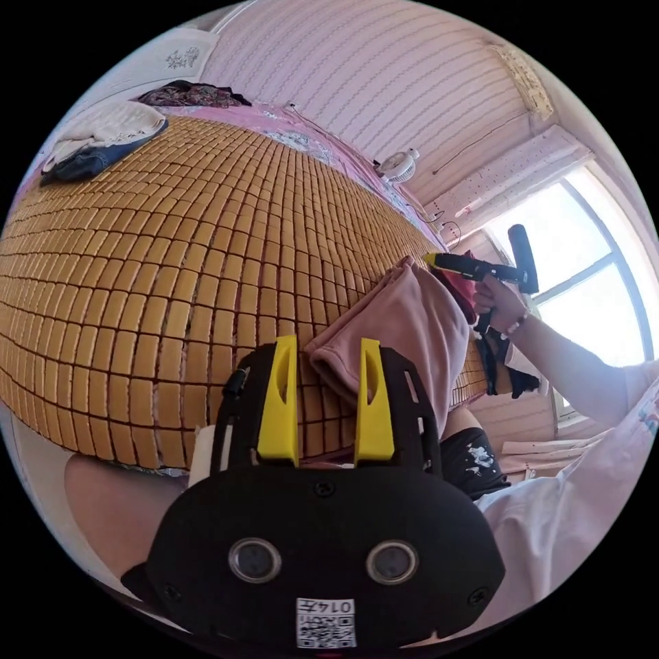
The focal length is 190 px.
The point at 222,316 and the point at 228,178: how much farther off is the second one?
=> 8.1 cm.
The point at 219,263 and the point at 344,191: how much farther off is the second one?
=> 35.5 cm.
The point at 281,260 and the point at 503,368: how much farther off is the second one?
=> 41.4 cm.
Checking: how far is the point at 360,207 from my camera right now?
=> 59.8 cm.
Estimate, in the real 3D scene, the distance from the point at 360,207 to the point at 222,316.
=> 62.9 cm.
